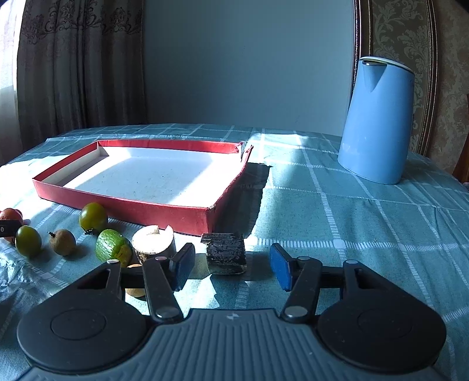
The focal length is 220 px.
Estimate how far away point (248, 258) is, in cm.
19.1
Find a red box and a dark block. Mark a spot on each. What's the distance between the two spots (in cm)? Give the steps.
Red box: pixel (141, 209), depth ≈ 20.8 cm
Dark block: pixel (225, 253), depth ≈ 15.9 cm
Gap in the image plane ≈ 9.1 cm
Depth gap = 20.8 - 15.9 = 4.9 cm
Straight-line distance = √(gap in the image plane² + depth gap²) = √(9.1² + 4.9²) = 10.3 cm
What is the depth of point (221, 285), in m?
0.164
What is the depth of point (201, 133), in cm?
53.9
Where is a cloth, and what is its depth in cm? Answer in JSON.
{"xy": [352, 223], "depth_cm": 23.4}
